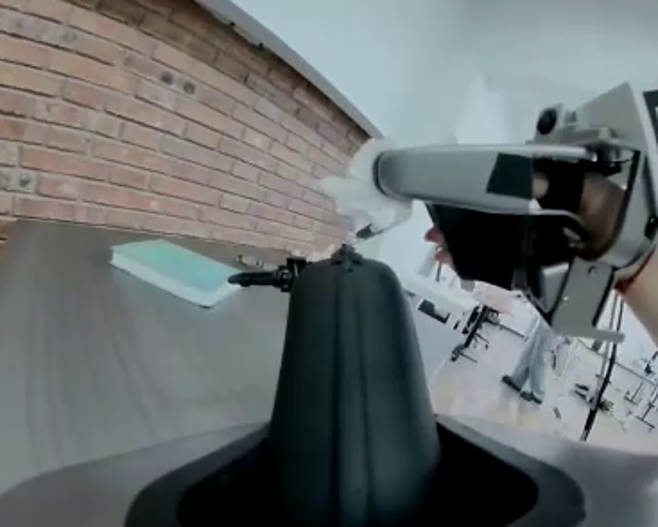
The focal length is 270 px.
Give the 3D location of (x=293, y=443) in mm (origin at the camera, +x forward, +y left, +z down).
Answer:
(83, 14, 62)

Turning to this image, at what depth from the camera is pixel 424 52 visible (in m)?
1.180

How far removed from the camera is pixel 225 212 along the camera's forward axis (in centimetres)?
95.1

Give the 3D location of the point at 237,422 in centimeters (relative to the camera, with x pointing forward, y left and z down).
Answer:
(26.5, 10.5, 17.2)

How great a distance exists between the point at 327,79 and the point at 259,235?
2.094ft

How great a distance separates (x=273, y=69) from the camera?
0.851 meters

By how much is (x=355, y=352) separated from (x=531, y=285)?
0.130 meters

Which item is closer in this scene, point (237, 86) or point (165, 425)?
point (165, 425)

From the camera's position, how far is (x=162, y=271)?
0.495 m

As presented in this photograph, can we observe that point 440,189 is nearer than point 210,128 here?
Yes

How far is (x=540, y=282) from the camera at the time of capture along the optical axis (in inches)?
5.09

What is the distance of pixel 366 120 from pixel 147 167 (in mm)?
867

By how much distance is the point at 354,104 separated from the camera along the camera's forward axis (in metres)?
1.012

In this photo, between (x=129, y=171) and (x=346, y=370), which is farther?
(x=129, y=171)

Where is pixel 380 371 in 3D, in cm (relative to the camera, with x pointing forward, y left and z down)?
(9.2, -1.9, 4.0)

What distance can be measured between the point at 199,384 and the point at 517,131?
182.12 inches

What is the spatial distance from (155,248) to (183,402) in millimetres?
444

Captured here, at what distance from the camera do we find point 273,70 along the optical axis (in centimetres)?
85.4

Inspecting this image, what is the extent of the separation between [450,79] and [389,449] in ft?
5.798

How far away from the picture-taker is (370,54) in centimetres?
95.0

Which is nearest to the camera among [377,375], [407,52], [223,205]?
[377,375]

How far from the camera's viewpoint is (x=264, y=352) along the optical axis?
0.420 meters

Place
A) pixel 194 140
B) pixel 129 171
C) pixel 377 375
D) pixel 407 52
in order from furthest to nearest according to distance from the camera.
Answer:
pixel 407 52, pixel 194 140, pixel 129 171, pixel 377 375
